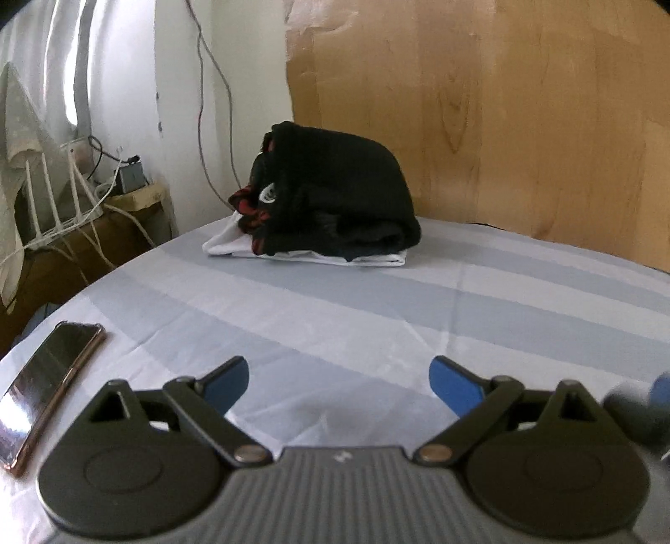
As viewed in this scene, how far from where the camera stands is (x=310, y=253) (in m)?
0.322

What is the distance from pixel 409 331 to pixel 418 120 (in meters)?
0.358

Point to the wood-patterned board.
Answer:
(503, 126)

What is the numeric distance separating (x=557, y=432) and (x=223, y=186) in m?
0.723

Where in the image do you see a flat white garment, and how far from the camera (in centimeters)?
(232, 243), 34.4 centimeters

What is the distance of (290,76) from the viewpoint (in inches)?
18.13

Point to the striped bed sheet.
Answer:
(377, 318)

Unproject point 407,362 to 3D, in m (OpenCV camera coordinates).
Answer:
(0.042, 0.046, 0.191)

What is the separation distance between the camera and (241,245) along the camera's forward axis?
0.340m

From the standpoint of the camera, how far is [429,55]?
13.83 inches

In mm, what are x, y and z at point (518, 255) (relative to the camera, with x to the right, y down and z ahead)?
(209, -41, 325)

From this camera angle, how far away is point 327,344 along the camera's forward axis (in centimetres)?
21.1

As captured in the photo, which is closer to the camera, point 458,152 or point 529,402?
point 529,402

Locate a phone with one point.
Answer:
(46,389)

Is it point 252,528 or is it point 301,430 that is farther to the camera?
point 301,430

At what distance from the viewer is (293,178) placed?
31.9 cm

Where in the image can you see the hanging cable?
(202, 92)

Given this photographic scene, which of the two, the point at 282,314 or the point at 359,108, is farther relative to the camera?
the point at 359,108

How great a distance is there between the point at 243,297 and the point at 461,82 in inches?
16.28

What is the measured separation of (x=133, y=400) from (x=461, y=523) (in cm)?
8.9

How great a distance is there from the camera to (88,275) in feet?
1.420

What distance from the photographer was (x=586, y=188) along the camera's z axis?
333 millimetres
